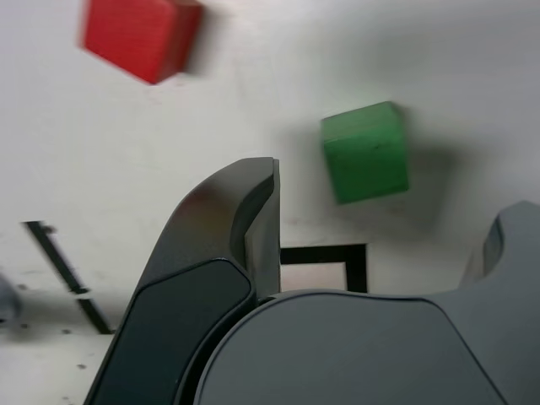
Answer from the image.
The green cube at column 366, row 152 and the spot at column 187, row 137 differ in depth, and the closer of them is the green cube at column 366, row 152.
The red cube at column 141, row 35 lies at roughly 6.0 inches from the camera.
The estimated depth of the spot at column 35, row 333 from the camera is 14.7 inches.
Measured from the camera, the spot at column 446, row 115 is 7.3 inches away.
